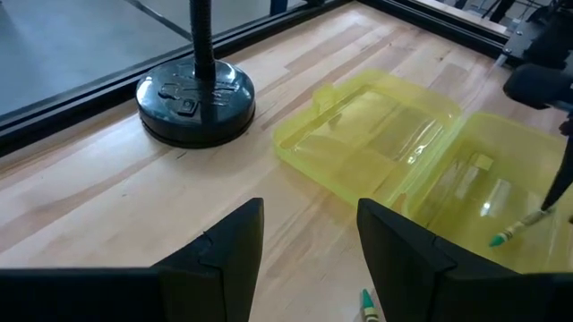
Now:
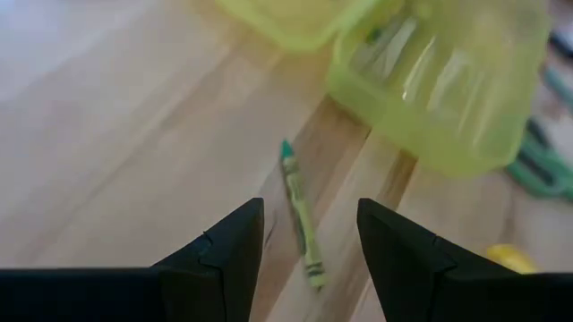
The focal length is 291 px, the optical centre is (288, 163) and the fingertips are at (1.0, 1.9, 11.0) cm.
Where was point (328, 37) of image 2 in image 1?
[395, 198]
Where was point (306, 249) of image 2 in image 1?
out of view
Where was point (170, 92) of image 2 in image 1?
[275, 246]
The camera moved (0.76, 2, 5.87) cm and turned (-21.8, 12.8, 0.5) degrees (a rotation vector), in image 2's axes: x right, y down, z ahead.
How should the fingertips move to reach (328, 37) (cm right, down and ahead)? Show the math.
Same point in image 1: (395, 198)
Lens distortion: small
Without the rotation = (395, 198) rotated by (21.8, -12.8, -0.5) degrees = (327, 85)
Parallax in y = 85 - 37 = 48 px
Pixels from centre = 85 - 163 = -78 px
Depth = (focal length · move down - pixels from centre · move ahead) / parallax = (291 · 2 - (-78) · 5.87) / 48 = (582 - (-457.86)) / 48 = 1039.86 / 48 = 21.7 cm
Right of the camera = (x - centre x) · depth / focal length = (328 - 288) · 21.7 / 291 = 3.0 cm
Down from the camera = (y - centre y) · depth / focal length = (37 - 163) · 21.7 / 291 = -9.4 cm
Offset = (right, down, depth) - fingertips = (3.0, -9.4, 21.7) - (1.0, 1.9, 11.0) = (2.0, -11.3, 10.7) cm
Between the fingers? no
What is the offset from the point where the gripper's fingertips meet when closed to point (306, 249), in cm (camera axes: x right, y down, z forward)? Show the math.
Same point in image 1: out of view, so can't triangulate
Depth by eye ≈ 17.2 cm
Right of the camera = (x - centre x) · depth / focal length = (306 - 288) · 17.2 / 291 = 1.1 cm
Down from the camera = (y - centre y) · depth / focal length = (249 - 163) · 17.2 / 291 = 5.1 cm
Offset = (right, down, depth) - fingertips = (1.1, 5.1, 17.2) - (1.0, 1.9, 11.0) = (0.1, 3.2, 6.2) cm
Between the fingers? no
